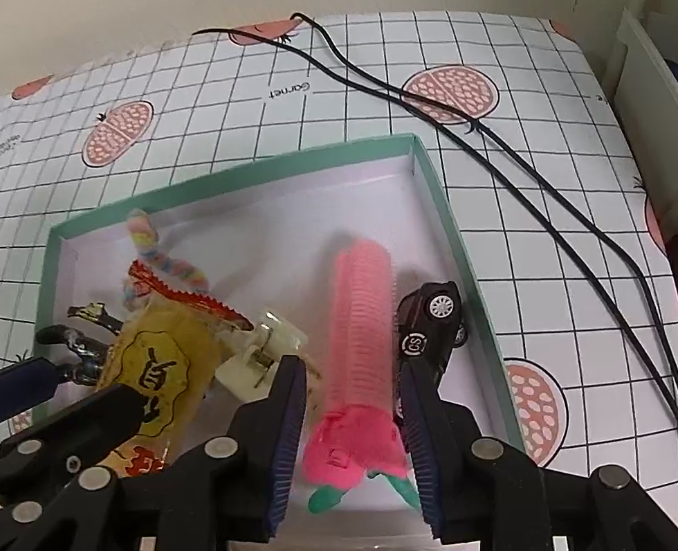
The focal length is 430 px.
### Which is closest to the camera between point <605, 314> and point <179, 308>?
Point <179, 308>.

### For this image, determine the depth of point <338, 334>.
6.5 inches.

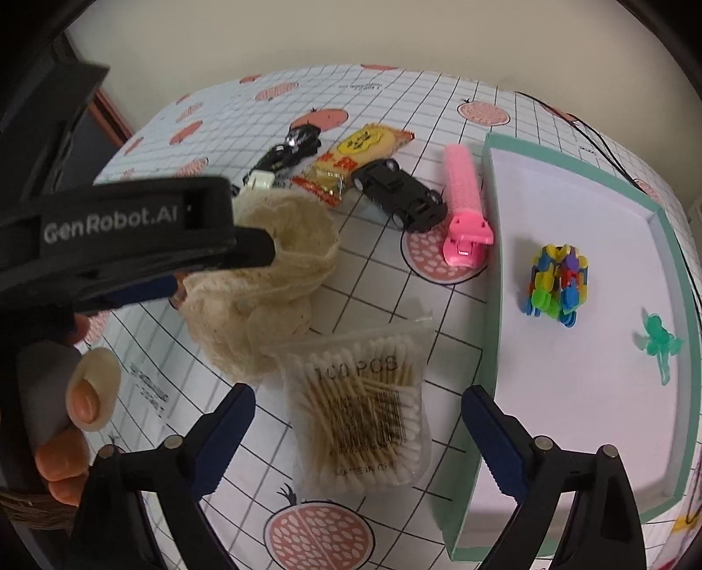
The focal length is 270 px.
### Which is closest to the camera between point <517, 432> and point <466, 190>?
Point <517, 432>.

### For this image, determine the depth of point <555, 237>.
6.3 inches.

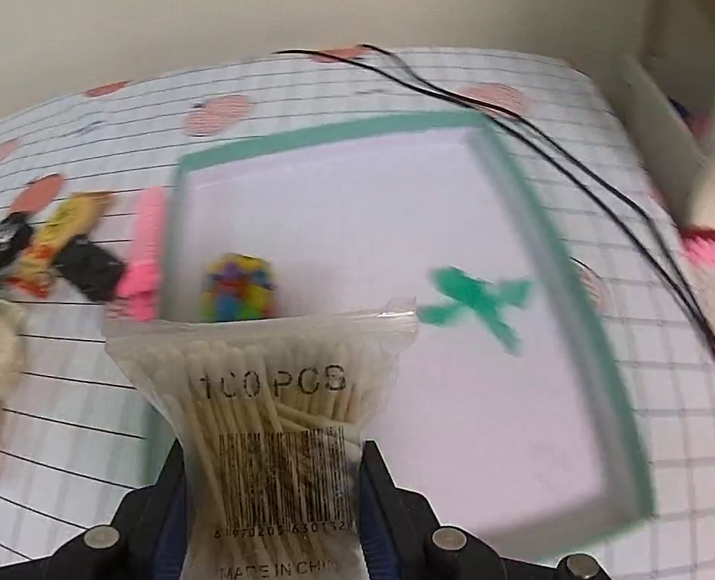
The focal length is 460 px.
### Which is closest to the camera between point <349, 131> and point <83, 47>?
Point <349, 131>.

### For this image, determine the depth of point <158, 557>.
2.6 inches.

